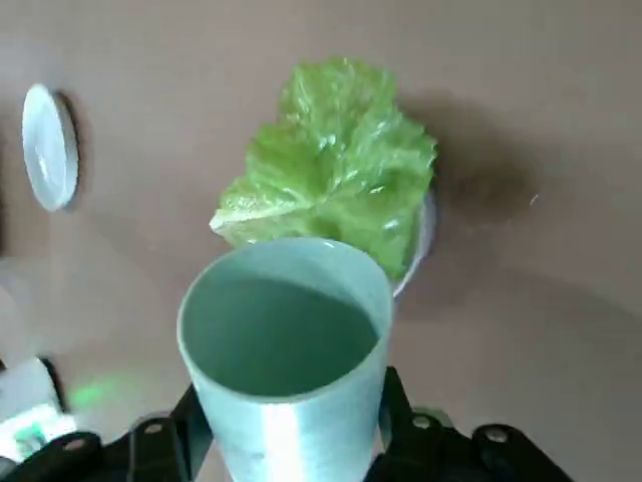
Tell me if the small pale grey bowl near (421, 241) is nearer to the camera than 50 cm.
Yes.
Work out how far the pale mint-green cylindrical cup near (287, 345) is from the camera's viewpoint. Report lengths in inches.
6 in.
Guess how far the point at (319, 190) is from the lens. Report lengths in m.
0.23 m.
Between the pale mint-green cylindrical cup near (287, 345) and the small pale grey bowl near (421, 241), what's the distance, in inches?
4 in.
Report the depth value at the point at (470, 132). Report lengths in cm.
22 cm.
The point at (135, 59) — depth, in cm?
43 cm.
